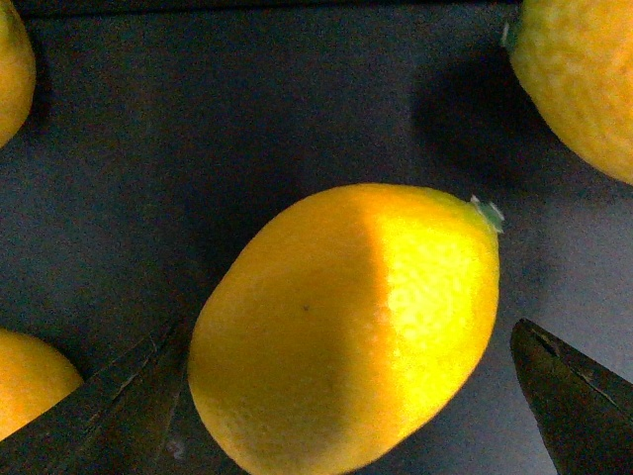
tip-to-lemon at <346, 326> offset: 0.002 m to the left, 0.021 m up, 0.021 m back.
